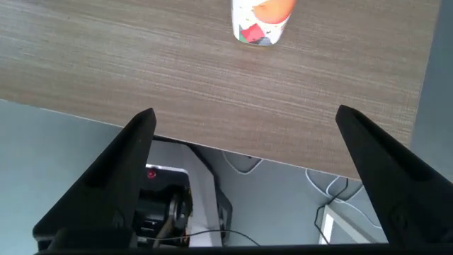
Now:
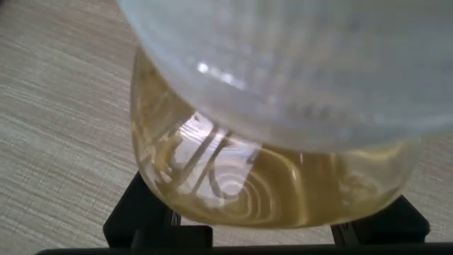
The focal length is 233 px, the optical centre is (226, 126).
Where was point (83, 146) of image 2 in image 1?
[131, 31]
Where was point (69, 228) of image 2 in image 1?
[138, 75]
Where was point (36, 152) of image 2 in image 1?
[106, 39]
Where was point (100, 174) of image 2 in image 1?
[147, 44]
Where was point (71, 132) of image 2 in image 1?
[122, 24]
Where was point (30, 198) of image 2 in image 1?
[112, 63]
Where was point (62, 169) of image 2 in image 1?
[124, 45]
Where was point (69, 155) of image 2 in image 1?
[125, 37]
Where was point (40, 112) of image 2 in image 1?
[99, 15]
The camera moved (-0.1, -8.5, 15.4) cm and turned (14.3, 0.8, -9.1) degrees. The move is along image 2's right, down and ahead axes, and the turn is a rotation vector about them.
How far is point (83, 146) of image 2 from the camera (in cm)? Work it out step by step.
Match in image 1: (131, 31)
Lens distortion: small
With the camera's turn undone = (131, 31) rotated by (-14.3, -0.8, 9.1) degrees = (145, 80)
Disparity in y = 80 - 146 = -66 px
Pixels from centre = 80 - 126 = -46 px
Depth = (focal length · move down - pixels from centre · move ahead) / disparity = (233 · (-8.5) - (-46) · 15.4) / (-66) = (-1980.5 - (-708.4)) / (-66) = -1272.1 / (-66) = 19.3 cm
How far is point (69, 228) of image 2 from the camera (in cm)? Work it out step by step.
Match in image 1: (138, 75)
Lens distortion: small
With the camera's turn undone = (138, 75) rotated by (-14.3, -0.8, 9.1) degrees = (141, 120)
Disparity in y = 120 - 228 = -108 px
Pixels from centre = 120 - 126 = -6 px
Depth = (focal length · move down - pixels from centre · move ahead) / disparity = (233 · (-8.5) - (-6) · 15.4) / (-108) = (-1980.5 - (-92.4)) / (-108) = -1888.1 / (-108) = 17.5 cm
